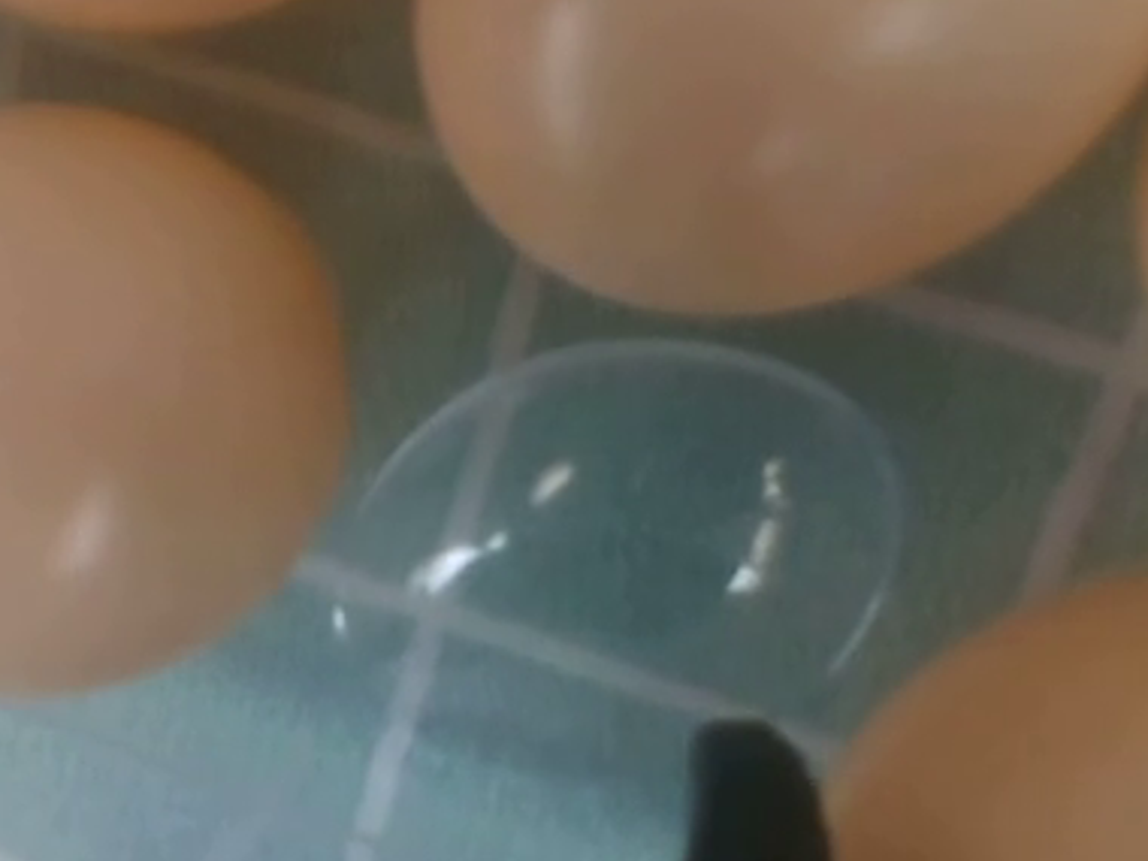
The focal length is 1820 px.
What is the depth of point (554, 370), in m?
0.152
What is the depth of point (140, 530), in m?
0.125
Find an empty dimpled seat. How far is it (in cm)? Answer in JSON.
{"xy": [623, 509], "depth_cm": 15.4}
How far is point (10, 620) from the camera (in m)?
0.128
